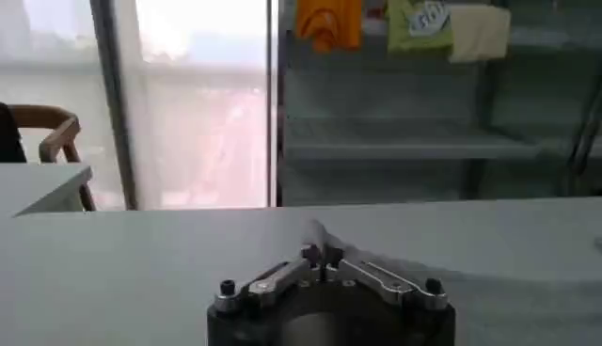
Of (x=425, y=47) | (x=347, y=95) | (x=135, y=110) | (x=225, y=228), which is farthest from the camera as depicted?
(x=135, y=110)

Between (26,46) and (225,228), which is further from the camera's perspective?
(26,46)

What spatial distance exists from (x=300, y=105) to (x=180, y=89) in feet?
1.845

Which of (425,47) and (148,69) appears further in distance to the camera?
(148,69)

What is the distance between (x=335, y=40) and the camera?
0.837 metres

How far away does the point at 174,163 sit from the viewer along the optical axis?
4.904 feet

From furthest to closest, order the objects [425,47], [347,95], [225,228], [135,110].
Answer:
[135,110] > [347,95] > [425,47] > [225,228]

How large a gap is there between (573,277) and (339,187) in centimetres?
108.3

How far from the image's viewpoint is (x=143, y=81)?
53.78 inches

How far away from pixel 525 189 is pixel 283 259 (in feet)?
5.156

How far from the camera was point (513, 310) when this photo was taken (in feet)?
0.859

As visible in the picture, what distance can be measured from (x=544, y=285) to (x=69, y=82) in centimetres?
171.1

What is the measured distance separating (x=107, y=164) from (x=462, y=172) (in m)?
1.669

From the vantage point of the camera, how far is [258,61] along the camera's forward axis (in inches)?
53.19

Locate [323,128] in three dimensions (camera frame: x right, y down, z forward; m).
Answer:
(0.078, -0.178, 1.142)

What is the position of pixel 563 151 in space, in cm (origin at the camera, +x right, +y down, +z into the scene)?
(86.5, -8.3, 101.7)

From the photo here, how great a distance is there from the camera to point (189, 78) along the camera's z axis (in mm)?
1370

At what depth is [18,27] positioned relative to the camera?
4.132 ft

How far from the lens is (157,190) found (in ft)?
5.037

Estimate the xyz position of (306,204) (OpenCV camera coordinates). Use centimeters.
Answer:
(1.9, 12.3, 139.5)

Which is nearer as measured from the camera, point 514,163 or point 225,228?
point 225,228

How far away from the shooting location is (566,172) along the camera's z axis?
1.010m

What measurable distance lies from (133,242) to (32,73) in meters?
1.474
